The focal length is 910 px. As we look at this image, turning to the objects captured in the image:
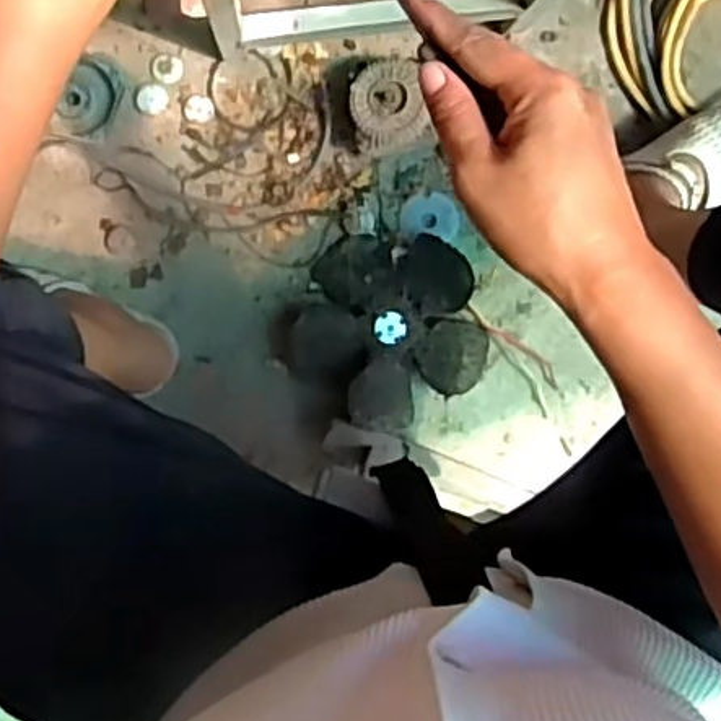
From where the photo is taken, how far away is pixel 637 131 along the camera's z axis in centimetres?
92.4

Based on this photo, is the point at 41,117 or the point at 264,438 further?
the point at 264,438

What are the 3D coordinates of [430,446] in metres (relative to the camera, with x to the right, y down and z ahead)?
(0.069, 0.082, 0.930)

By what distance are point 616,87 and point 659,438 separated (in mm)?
631

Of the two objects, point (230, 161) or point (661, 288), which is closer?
point (661, 288)

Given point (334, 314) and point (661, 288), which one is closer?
point (661, 288)

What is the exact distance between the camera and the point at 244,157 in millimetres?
890

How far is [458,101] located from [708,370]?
0.154 meters

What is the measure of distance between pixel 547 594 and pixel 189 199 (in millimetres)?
572

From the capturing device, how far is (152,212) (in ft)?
2.941

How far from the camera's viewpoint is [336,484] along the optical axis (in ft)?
2.060

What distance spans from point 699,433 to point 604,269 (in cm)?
7.5

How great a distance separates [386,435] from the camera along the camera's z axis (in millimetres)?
913

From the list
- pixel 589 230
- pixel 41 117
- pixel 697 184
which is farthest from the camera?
pixel 697 184

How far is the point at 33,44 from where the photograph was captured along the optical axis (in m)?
0.318

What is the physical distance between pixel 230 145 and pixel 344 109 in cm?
12.2

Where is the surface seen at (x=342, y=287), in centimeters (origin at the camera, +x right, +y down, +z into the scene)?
(-1.8, -7.4, 89.8)

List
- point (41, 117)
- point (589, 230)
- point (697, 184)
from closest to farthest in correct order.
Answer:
point (41, 117) < point (589, 230) < point (697, 184)

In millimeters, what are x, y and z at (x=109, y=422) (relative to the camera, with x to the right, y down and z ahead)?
(-133, 31, 489)

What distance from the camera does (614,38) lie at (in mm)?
905

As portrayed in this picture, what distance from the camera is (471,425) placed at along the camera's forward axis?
930mm

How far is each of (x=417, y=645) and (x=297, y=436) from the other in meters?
0.555

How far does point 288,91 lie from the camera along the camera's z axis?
2.902 ft
